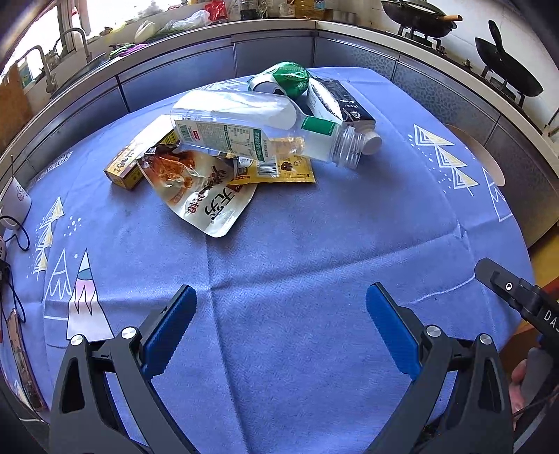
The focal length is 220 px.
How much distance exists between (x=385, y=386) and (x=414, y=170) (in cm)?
23.4

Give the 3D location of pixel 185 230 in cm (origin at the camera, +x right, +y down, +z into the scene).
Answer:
(-8.6, 0.1, 18.2)

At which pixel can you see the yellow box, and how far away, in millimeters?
[129, 158], 203 millimeters

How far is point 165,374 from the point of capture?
123 mm

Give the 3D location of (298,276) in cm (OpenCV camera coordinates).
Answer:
(1.4, 3.7, 16.4)

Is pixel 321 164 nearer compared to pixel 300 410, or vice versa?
pixel 300 410

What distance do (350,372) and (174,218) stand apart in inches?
7.92

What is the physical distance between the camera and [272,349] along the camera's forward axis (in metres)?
0.137

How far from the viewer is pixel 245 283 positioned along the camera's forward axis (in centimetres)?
16.1

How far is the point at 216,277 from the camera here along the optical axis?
6.35 inches

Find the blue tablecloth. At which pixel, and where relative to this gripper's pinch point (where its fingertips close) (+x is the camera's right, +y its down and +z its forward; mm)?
(314, 251), offset (28, -16, 42)

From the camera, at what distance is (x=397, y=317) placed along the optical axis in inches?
3.05

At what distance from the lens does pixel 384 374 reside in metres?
0.124

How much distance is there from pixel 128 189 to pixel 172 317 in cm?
19.7

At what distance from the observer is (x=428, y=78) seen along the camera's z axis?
428 mm

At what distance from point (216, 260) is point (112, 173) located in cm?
17.8

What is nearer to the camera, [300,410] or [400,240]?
[300,410]

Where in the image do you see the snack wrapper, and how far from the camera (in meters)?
(201, 196), 0.185 meters

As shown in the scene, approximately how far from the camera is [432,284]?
15.6 centimetres

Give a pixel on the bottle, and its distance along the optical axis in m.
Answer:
(259, 134), 0.178 m
